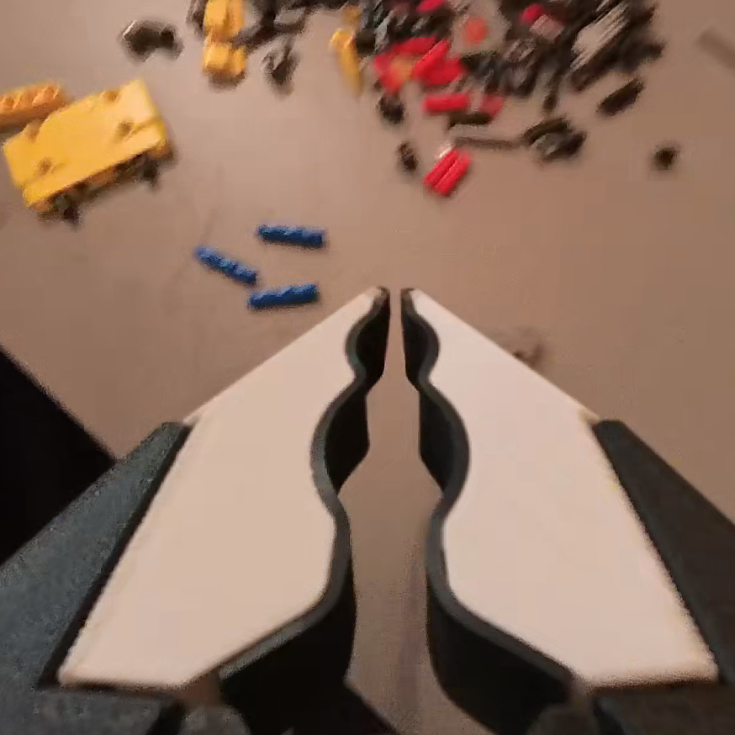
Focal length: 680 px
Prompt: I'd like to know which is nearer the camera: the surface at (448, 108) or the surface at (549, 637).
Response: The surface at (549, 637).

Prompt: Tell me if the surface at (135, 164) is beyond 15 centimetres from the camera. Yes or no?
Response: Yes.

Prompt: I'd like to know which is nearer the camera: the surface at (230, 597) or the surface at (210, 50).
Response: The surface at (230, 597).

